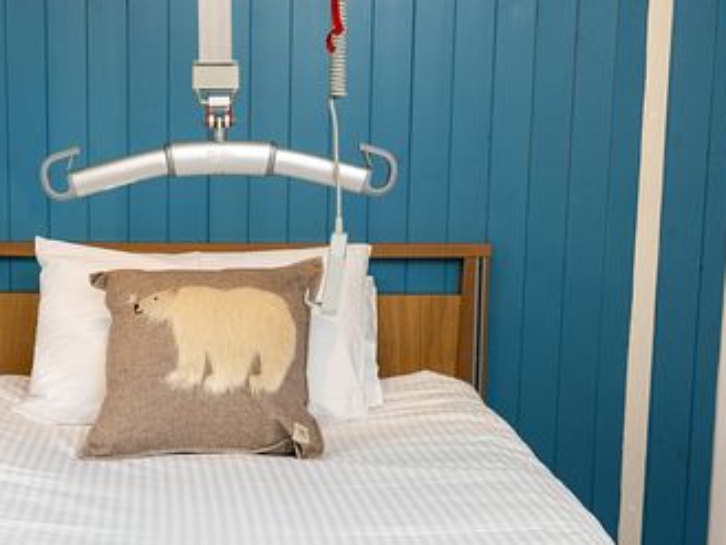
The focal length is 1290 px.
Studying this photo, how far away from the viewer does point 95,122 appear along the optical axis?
9.33ft

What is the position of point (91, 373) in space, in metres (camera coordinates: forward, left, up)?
(2.52, 0.54, -0.20)

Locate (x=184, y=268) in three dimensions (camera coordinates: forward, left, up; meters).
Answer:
(2.60, 0.37, 0.01)

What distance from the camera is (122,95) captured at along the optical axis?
2.84 meters

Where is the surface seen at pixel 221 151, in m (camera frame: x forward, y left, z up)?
(1.46, 0.16, 0.14)

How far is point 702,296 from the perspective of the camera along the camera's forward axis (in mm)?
3001

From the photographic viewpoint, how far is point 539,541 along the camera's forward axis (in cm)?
186

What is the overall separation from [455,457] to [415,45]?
1026mm

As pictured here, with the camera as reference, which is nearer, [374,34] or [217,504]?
[217,504]

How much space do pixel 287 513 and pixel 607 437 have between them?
1.26m

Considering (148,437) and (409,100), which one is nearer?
(148,437)

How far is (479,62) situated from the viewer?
9.53 ft

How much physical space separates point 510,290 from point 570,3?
0.65 meters

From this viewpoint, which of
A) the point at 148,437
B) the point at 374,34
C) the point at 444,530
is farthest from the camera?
the point at 374,34

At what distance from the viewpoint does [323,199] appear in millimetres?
2907

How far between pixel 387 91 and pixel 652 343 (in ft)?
2.72

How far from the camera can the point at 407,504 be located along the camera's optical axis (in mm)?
2025

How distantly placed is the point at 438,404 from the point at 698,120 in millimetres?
917

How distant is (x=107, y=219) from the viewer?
2.87m

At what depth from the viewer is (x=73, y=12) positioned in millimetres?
2815

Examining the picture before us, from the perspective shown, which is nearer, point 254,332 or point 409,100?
point 254,332

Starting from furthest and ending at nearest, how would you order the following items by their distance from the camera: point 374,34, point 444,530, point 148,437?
point 374,34 > point 148,437 > point 444,530

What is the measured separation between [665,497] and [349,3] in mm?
1345
